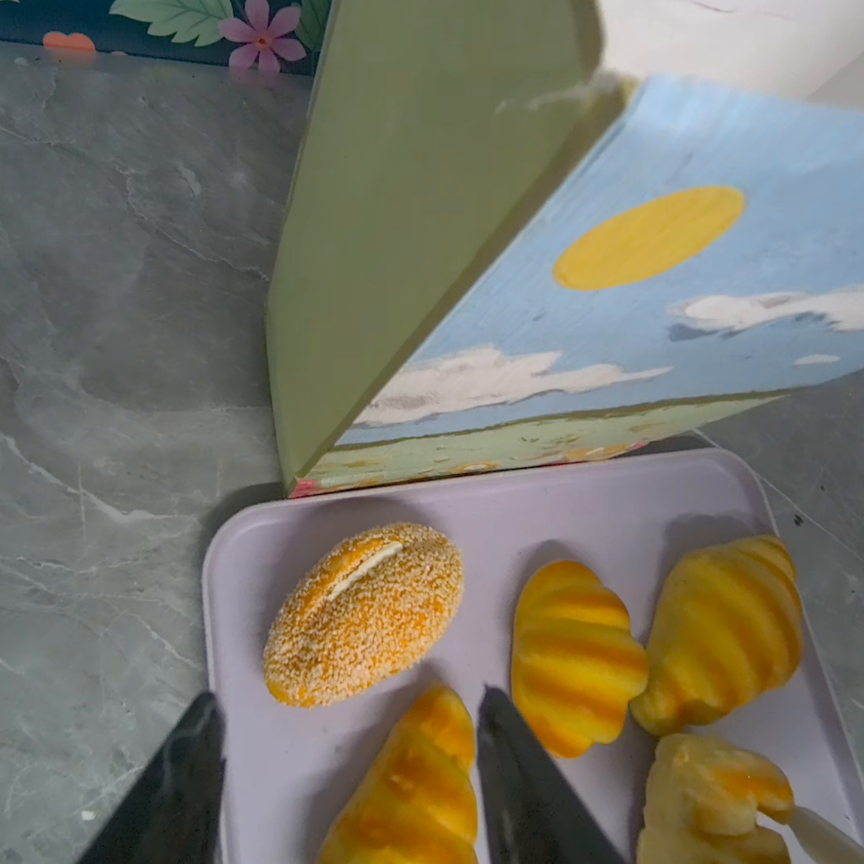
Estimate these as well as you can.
Where should a robot be, left or right of the upright paper bag at (706, 285), to push it away from the side edge of the picture it's nearest?
right
For someone facing the lens head-on, which arm, right or left, could reach the upright paper bag at (706, 285) without crossing their body?
left
